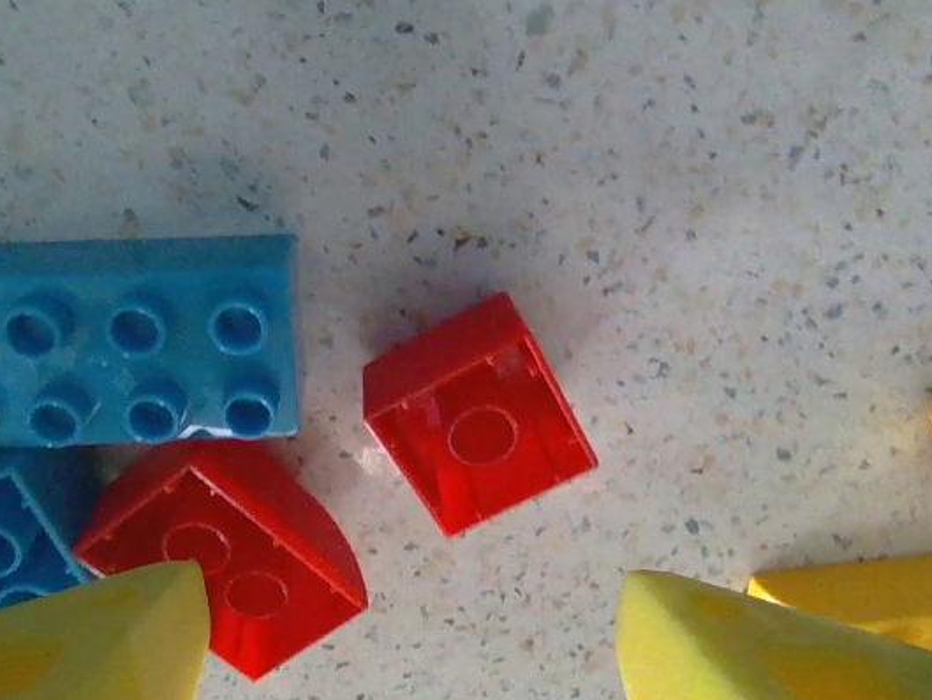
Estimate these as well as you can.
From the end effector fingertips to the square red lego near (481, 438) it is 1.5 in.
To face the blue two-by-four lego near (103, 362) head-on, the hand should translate 2.0 in to the left and 0.8 in up.
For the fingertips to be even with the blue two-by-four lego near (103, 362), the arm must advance 1.2 in.
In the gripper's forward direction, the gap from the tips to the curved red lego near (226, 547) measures 1.2 in.
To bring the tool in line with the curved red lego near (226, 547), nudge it left.
